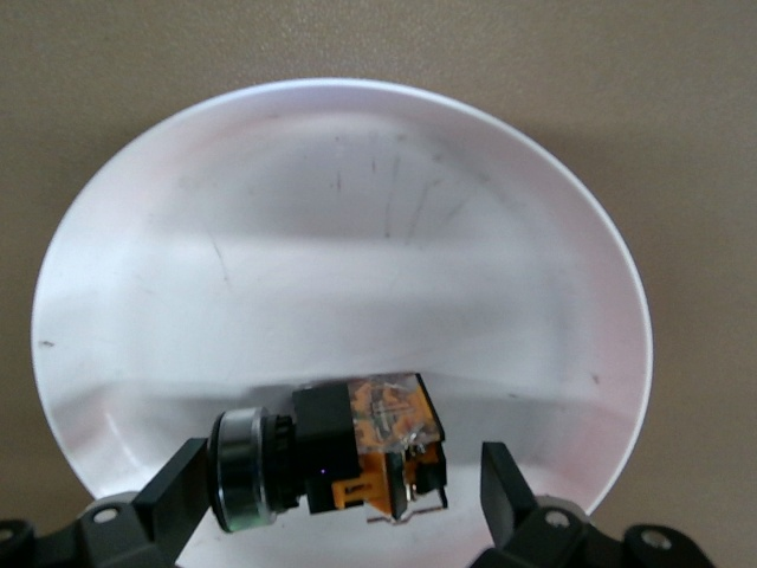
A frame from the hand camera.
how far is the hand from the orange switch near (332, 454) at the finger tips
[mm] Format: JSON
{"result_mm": 36}
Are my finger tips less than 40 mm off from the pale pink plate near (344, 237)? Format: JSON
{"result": false}
